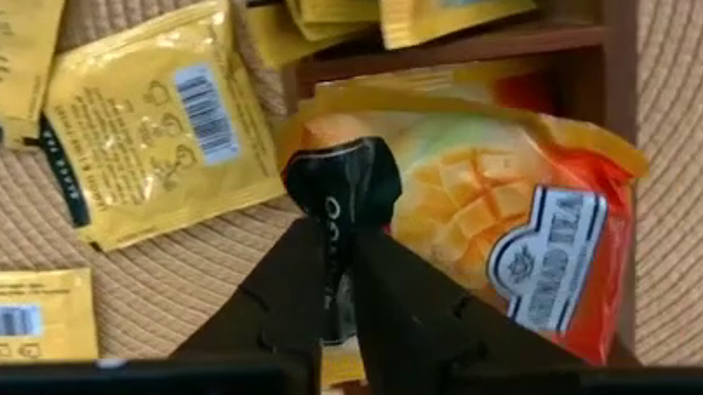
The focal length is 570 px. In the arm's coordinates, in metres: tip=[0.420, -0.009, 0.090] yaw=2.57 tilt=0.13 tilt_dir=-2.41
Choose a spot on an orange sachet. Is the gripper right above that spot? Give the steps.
Orange sachet: pixel (514, 223)
Going straight down, the gripper lands at: (315, 156)
Offset right in the image ≈ 0.027 m
Offset up in the image ≈ 0.009 m, after correcting for the viewing angle (in raw pixels, the point is below the landing spot)
Image right, in the arm's axes = (cos(yaw), sin(yaw)) = (cos(2.57), sin(2.57)) = (-0.841, 0.541)
Image up, in the arm's axes = (-sin(yaw), cos(yaw)) = (-0.541, -0.841)
Move = offset right × image right + offset up × image up = 0.027 × (-0.841, 0.541) + 0.009 × (-0.541, -0.841) = (-0.028, 0.007) m
New position = tip + move = (0.420, -0.009) + (-0.028, 0.007) = (0.392, -0.002) m
Distance to move = √((-0.028)² + 0.007²) = 0.029 m
Lined up (within 0.02 m)? 0.029 ≥ 0.02, so no
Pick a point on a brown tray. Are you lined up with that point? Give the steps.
Brown tray: pixel (618, 20)
Going straight down, the gripper lands at: (315, 156)
Offset right in the image ≈ 0.065 m
Offset up in the image ≈ 0.043 m
Image right, in the arm's axes = (cos(yaw), sin(yaw)) = (cos(2.57), sin(2.57)) = (-0.841, 0.541)
Image up, in the arm's axes = (-sin(yaw), cos(yaw)) = (-0.541, -0.841)
Move = offset right × image right + offset up × image up = 0.065 × (-0.841, 0.541) + 0.043 × (-0.541, -0.841) = (-0.078, -0.001) m
New position = tip + move = (0.420, -0.009) + (-0.078, -0.001) = (0.342, -0.010) m
Distance to move = √((-0.078)² + (-0.001)²) = 0.078 m
Lined up (within 0.02 m)? 0.078 ≥ 0.02, so no
